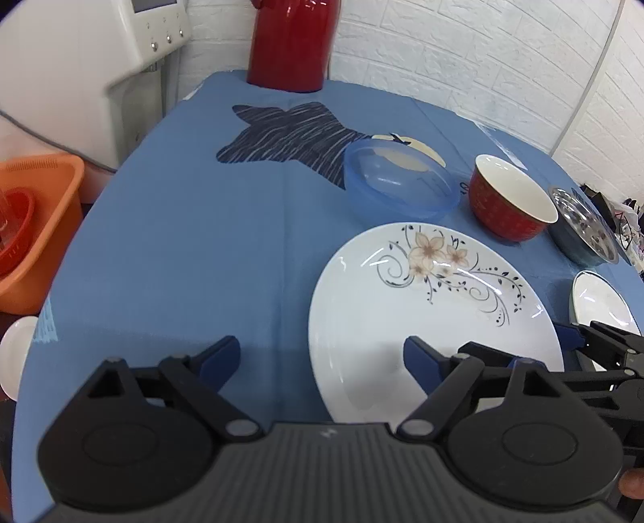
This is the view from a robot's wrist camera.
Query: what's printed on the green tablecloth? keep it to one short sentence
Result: the tablecloth is actually blue, and it has a dark striped shape printed on it.
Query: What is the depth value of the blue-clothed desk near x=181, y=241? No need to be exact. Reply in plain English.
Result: That's 195 millimetres.
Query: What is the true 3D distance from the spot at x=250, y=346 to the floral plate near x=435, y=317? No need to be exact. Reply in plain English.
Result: That's roughly 122 millimetres.
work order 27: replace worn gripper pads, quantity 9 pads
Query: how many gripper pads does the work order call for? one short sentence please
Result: the work order calls for 9 pads.
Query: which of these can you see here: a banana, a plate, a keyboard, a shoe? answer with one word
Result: plate
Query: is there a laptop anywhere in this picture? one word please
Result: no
